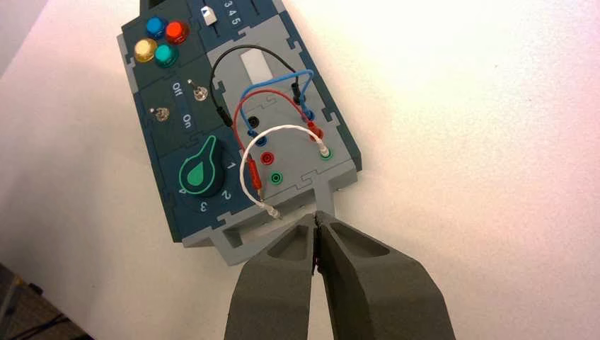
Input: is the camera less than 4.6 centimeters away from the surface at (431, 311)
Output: No.
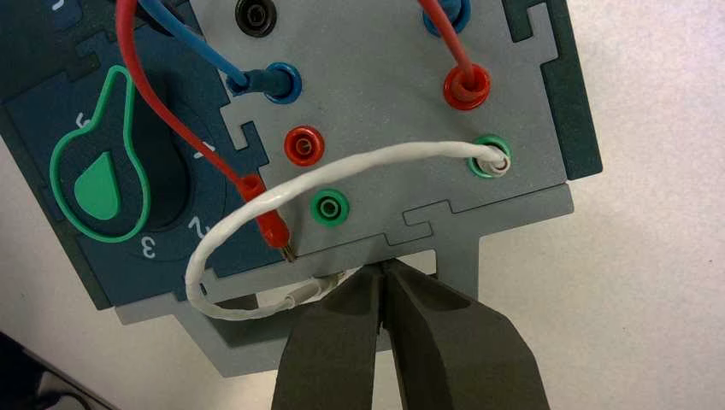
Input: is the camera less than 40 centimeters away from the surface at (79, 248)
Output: Yes.
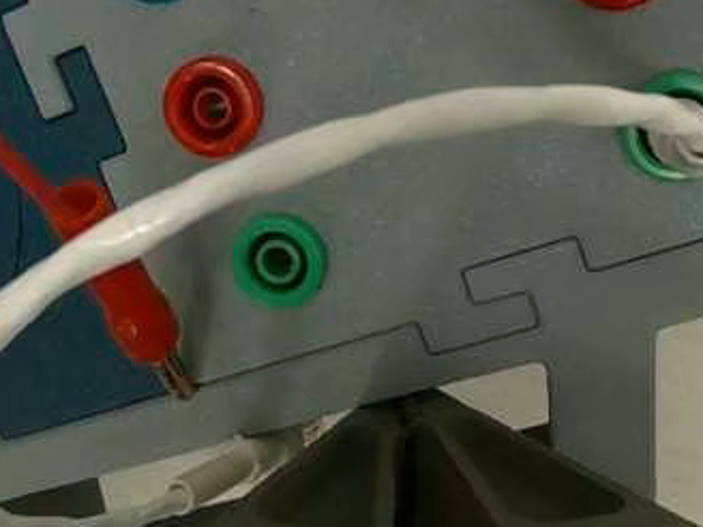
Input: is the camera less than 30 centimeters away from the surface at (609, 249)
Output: Yes.
